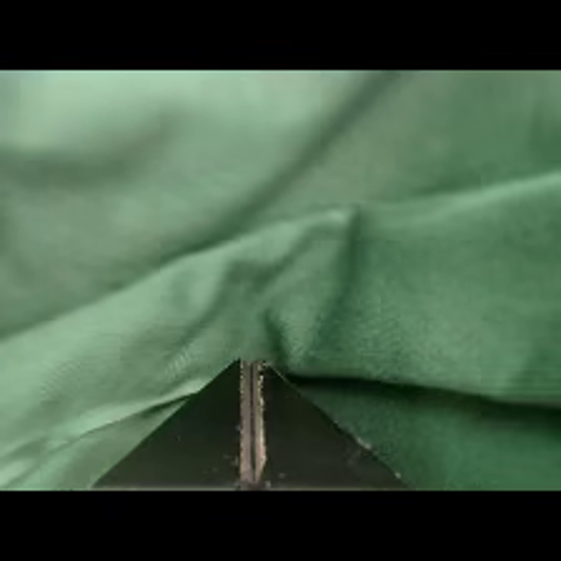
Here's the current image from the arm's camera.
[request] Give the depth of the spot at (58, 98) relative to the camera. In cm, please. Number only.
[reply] 15.5
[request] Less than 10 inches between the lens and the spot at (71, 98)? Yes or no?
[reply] yes
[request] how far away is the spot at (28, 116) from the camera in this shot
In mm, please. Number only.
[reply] 153
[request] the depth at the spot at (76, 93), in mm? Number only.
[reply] 157
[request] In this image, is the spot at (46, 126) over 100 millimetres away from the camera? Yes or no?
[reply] yes
